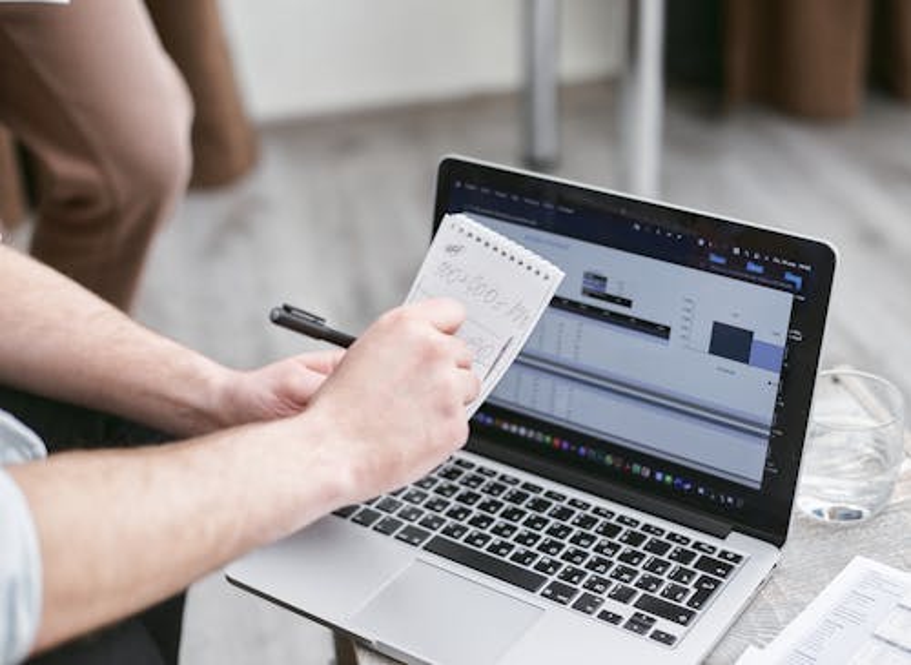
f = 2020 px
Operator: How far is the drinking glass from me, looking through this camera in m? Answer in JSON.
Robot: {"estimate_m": 1.31}
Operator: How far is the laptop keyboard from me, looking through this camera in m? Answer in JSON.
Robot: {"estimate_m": 1.27}
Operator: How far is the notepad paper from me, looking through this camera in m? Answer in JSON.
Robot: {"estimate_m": 1.23}
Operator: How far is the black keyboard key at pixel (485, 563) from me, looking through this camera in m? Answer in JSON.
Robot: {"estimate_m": 1.26}
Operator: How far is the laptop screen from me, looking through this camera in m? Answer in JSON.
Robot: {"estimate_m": 1.28}
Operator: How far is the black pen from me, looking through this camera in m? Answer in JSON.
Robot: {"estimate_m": 1.33}
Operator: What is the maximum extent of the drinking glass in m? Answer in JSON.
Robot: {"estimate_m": 0.10}
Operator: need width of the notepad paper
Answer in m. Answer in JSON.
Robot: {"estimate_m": 0.09}
